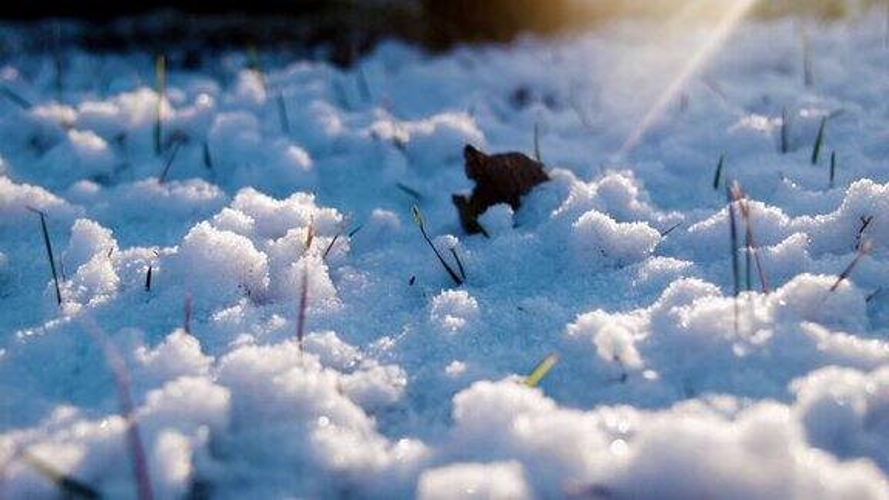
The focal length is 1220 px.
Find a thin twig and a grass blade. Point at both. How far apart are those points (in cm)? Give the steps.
Thin twig: pixel (48, 252), depth ~ 40.5 cm
Grass blade: pixel (733, 256), depth ~ 37.3 cm
Gap across the image ~ 22.0 cm
Depth gap = 40.5 - 37.3 = 3.2 cm
Distance = sqrt(gap across the image**2 + depth gap**2) = sqrt(22.0**2 + 3.2**2) = 22.2 cm
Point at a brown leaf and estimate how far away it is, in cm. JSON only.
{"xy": [496, 184], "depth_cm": 48.5}
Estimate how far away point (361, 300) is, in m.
0.410
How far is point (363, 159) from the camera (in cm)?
56.5
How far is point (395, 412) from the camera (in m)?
0.353
